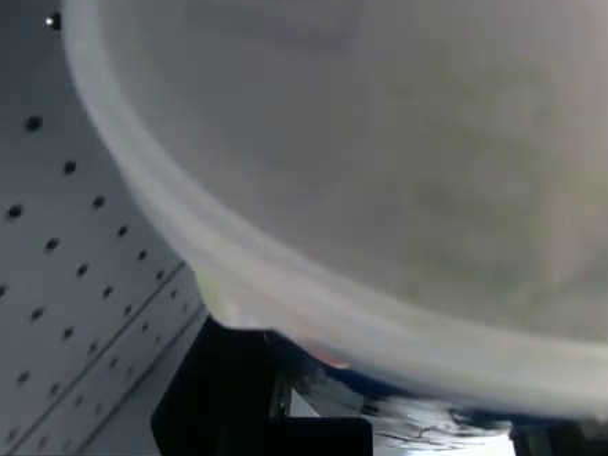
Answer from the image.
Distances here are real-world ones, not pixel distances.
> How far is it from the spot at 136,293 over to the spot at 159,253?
Approximately 0.9 in.
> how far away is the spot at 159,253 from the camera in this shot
Approximately 9.9 in.
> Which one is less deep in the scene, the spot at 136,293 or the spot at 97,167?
The spot at 97,167.
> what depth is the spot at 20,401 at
Approximately 8.5 in.
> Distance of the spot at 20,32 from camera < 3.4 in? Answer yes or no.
No.
